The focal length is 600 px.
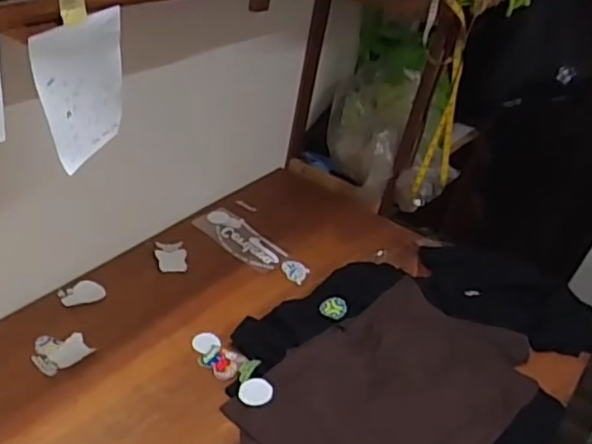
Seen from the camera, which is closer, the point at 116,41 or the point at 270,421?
the point at 116,41

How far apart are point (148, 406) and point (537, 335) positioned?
0.848 meters

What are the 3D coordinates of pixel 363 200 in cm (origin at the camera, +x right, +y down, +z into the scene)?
(17.7, -5.5, 167.6)

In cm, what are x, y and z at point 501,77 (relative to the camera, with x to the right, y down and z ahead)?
(63.0, -44.3, 203.9)

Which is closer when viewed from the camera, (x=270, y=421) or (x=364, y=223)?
(x=270, y=421)

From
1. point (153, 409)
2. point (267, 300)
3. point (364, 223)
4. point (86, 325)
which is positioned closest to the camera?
point (153, 409)

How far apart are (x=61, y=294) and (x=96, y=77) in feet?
2.145

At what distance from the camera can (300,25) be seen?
1559mm

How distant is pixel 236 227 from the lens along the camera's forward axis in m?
1.472

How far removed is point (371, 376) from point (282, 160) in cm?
81.3

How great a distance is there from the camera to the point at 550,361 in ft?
4.120

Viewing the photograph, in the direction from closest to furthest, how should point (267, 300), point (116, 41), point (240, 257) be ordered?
1. point (116, 41)
2. point (267, 300)
3. point (240, 257)

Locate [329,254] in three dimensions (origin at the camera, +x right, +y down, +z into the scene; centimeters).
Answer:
(7.4, 7.8, 142.8)

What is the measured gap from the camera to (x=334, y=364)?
3.646ft

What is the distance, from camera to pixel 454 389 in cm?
114.1

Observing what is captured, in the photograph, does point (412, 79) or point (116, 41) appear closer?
point (116, 41)

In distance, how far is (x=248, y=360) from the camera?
1.093 metres

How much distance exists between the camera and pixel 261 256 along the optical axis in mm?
1399

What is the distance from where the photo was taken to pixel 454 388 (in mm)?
1142

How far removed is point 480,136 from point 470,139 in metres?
0.070

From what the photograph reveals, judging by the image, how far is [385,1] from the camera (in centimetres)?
186.0

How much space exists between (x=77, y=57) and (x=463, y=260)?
3.418 feet

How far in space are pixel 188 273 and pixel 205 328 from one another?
16.5cm
